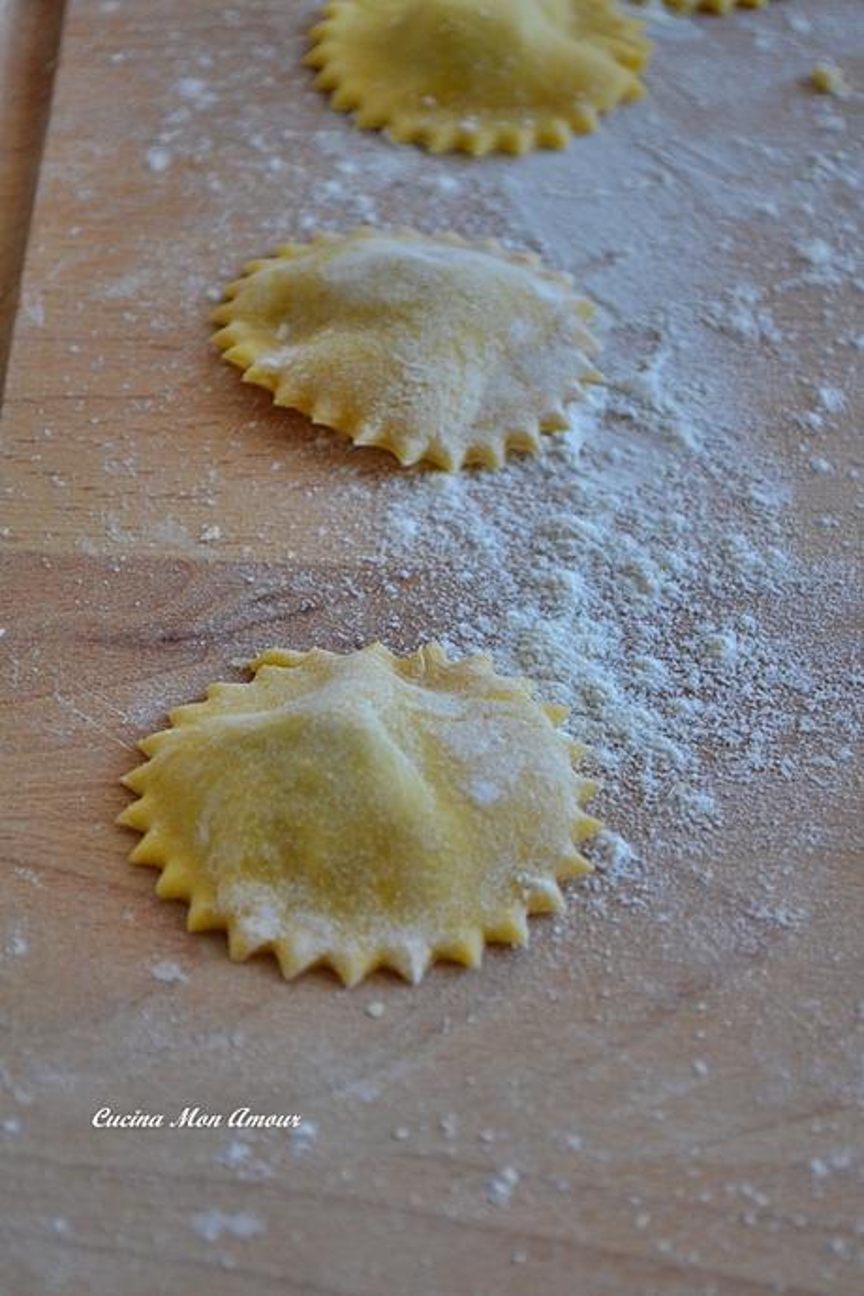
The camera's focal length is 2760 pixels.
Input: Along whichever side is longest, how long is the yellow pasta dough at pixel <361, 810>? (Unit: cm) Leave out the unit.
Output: 6.8
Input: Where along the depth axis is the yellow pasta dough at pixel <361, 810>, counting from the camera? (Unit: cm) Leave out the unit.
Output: 40.3
